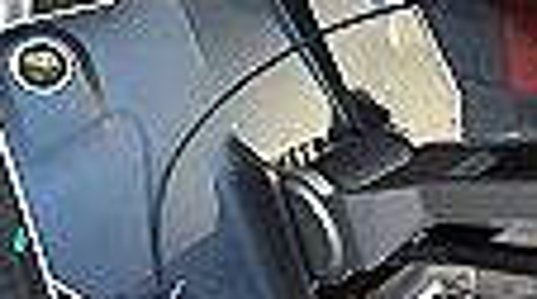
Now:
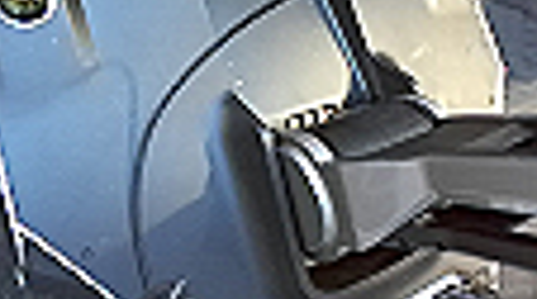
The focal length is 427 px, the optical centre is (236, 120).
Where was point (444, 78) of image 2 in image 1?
[411, 106]
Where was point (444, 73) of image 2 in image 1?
[411, 102]
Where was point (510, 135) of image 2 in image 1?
[482, 160]
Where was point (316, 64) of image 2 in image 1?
[300, 102]
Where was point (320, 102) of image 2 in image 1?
[308, 137]
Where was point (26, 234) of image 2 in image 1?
[58, 287]
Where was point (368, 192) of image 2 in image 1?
[370, 219]
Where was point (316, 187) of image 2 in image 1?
[320, 216]
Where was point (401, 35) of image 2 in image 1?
[372, 71]
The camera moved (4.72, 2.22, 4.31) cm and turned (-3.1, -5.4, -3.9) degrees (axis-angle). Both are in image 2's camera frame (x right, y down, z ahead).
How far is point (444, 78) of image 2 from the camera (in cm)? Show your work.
Match in image 1: (411, 106)
Lens distortion: small
Without the rotation = (411, 106) rotated by (3.1, 5.4, 3.9) degrees = (462, 96)
Disparity in x = 462 - 444 = 18 px
Pixels from centre = 462 - 236 = 226 px
Depth = (focal length * move right - pixels from centre * move ahead) / disparity = (427 * 4.72 - 226 * 4.31) / 18 = (2015.44 - 974.06) / 18 = 1041.38 / 18 = 57.9 cm
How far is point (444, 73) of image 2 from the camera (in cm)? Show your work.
Match in image 1: (411, 102)
Lens distortion: small
Without the rotation = (411, 102) rotated by (3.1, 5.4, 3.9) degrees = (462, 91)
Disparity in x = 462 - 444 = 18 px
Pixels from centre = 462 - 236 = 226 px
Depth = (focal length * move right - pixels from centre * move ahead) / disparity = (427 * 4.72 - 226 * 4.31) / 18 = (2015.44 - 974.06) / 18 = 1041.38 / 18 = 57.9 cm
